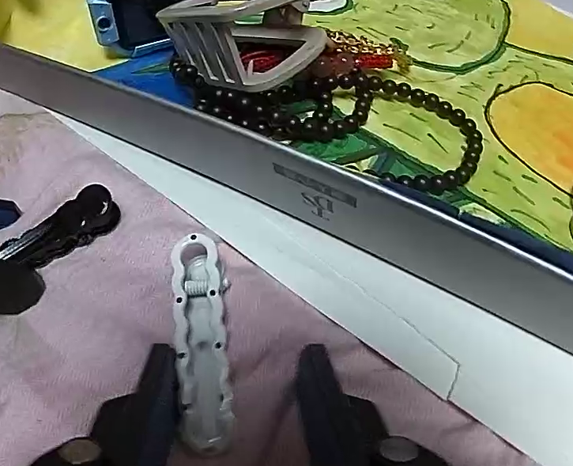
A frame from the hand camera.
As for the spot at x=185, y=9 and the spot at x=479, y=70, the farther away is the spot at x=479, y=70.
Of the spot at x=174, y=395 and the spot at x=156, y=280, the shallower in depth is the spot at x=174, y=395.
Of the spot at x=273, y=168 and the spot at x=39, y=117, the one in front from the camera's view is the spot at x=273, y=168.
Relative to the camera, the spot at x=114, y=149 sits at a depth of 161 mm.
A straight line from the spot at x=174, y=395 to the spot at x=39, y=117 would be 129 mm long.
The distance of the spot at x=114, y=149 from the spot at x=273, y=168 is about 67 mm.
